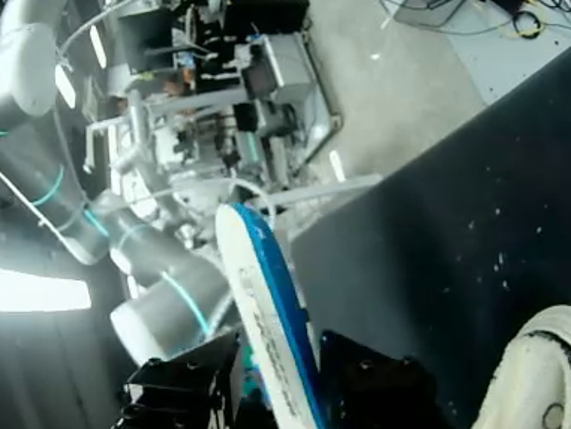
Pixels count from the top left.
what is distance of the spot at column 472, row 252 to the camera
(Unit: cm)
22.7
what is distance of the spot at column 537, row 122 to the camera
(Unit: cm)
14.7
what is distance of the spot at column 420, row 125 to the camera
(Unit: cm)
119.9
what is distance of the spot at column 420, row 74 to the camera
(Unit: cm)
110.5
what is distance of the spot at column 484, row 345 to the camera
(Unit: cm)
22.1
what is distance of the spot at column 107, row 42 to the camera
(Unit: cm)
458.5
